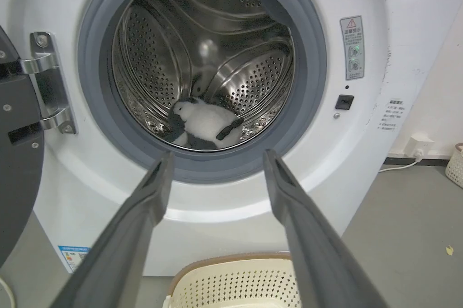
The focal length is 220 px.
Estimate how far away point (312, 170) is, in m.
0.382
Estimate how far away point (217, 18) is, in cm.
59.8
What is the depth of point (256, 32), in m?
0.620
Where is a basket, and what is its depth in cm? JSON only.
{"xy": [238, 282], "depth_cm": 47.9}
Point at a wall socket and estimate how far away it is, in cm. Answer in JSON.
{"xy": [419, 142], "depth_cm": 95.5}
